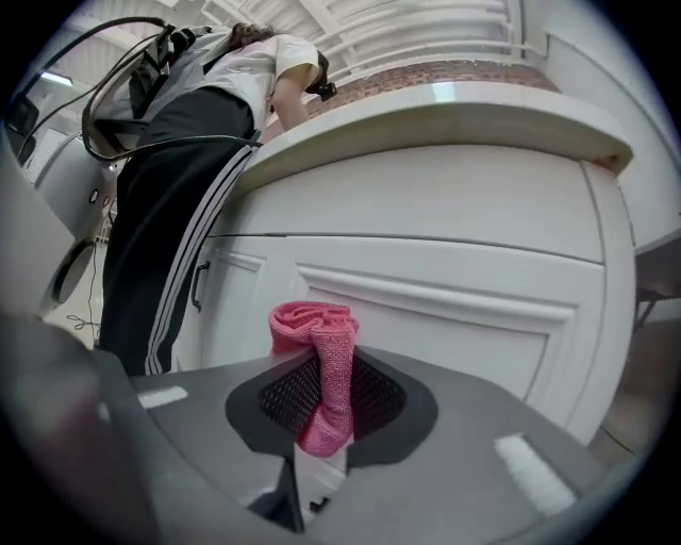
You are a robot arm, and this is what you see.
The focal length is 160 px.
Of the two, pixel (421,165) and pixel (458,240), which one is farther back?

Pixel (421,165).

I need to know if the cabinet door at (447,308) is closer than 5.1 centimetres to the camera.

No.

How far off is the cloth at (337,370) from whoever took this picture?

9.3 centimetres.

